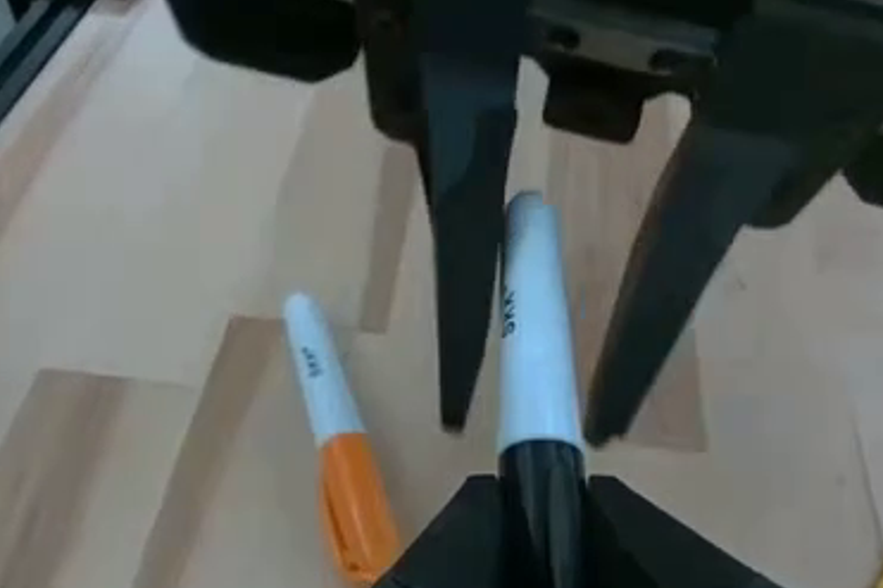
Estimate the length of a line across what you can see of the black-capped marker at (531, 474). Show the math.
Actual size ≈ 1.1 cm
Opposite edges: (502, 477), (585, 471)
Apparent size = √((585 - 502)² + (477 - 471)²) = 83 px
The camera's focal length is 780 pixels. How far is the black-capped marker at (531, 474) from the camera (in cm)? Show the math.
Distance = focal length × actual size / apparent size = 780 × 1.1 / 83 = 10.3 cm
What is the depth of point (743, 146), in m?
0.13
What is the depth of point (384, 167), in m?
0.26
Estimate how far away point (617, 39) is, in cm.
14.4
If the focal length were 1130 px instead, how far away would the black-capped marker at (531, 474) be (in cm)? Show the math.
Distance = focal length × actual size / apparent size = 1130 × 1.1 / 83 = 15.0 cm
